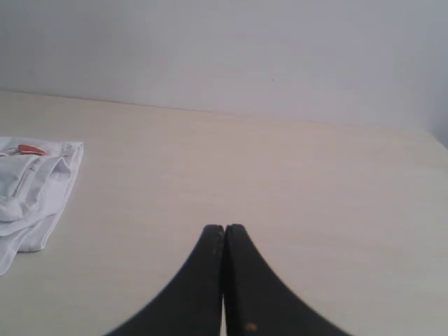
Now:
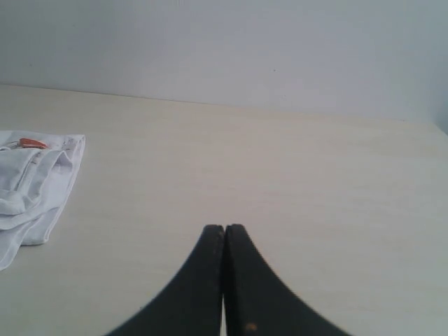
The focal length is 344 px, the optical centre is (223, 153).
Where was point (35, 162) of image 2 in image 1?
[33, 169]
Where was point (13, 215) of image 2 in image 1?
[11, 221]
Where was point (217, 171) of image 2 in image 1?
[215, 178]
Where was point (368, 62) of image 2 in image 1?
[365, 71]
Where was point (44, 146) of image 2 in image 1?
[42, 153]
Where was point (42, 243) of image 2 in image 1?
[39, 249]
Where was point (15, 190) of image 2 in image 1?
[13, 196]
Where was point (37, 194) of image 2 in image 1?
[35, 201]
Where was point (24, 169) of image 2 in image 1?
[22, 175]
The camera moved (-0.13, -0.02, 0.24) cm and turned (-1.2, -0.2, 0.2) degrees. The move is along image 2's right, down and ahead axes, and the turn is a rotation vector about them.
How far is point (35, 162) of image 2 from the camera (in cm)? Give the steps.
Same point in image 1: (33, 169)
Lens distortion: small
With the camera's turn undone = (33, 169) rotated by (1.2, 0.2, -0.2) degrees = (35, 162)
Shift in x = 35 − 35 = 0 px, too small to triangulate
Depth by eye ≈ 40.1 cm
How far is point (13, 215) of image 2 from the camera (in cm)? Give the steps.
Same point in image 1: (11, 221)
Lens distortion: small
With the camera's turn undone = (11, 221) rotated by (1.2, 0.2, -0.2) degrees = (14, 214)
Shift in x = 14 − 13 = 1 px, too small to triangulate
Depth by eye ≈ 34.8 cm
